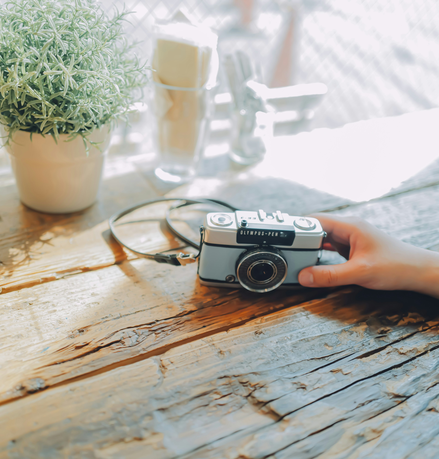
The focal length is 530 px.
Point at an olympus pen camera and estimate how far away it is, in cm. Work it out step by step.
Location: (258, 249)
Edges: (200, 255), (322, 242)
Size in pixels = √((322 - 200)² + (255 - 242)²) = 123 px
Physical size ≈ 10.3 cm
Depth = focal length · physical size / size in pixels = 530 · 10.3 / 123 = 44.4 cm
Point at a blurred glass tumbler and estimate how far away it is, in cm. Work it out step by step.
Location: (182, 95)
Edges: (177, 181), (186, 23)
Size in pixels = √((186 - 177)² + (181 - 23)²) = 158 px
Physical size ≈ 16.7 cm
Depth = focal length · physical size / size in pixels = 530 · 16.7 / 158 = 56.0 cm
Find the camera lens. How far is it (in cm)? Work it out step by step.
Location: (261, 269)
Edges: (236, 272), (287, 266)
Size in pixels = √((287 - 236)² + (272 - 266)²) = 51 px
Physical size ≈ 4.3 cm
Depth = focal length · physical size / size in pixels = 530 · 4.3 / 51 = 44.7 cm
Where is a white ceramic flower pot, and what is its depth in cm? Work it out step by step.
Location: (57, 170)
Edges: (13, 170), (101, 170)
Size in pixels = 101 - 13 = 88 px
Physical size ≈ 8.3 cm
Depth = focal length · physical size / size in pixels = 530 · 8.3 / 88 = 50.0 cm
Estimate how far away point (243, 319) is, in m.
0.445
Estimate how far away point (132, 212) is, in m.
0.558
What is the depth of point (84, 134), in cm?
47.1
